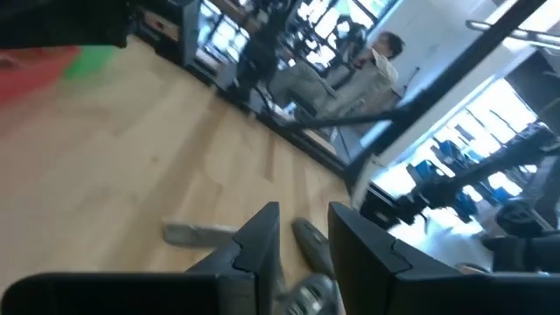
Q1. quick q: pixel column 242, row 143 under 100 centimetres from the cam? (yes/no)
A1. Yes

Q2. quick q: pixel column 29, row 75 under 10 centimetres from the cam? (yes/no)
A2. No

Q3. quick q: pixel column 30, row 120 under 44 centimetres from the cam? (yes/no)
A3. Yes

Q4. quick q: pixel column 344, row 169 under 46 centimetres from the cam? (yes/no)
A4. No

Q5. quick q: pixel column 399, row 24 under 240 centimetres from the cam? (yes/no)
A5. No

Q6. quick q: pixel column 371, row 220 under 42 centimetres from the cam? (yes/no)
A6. No

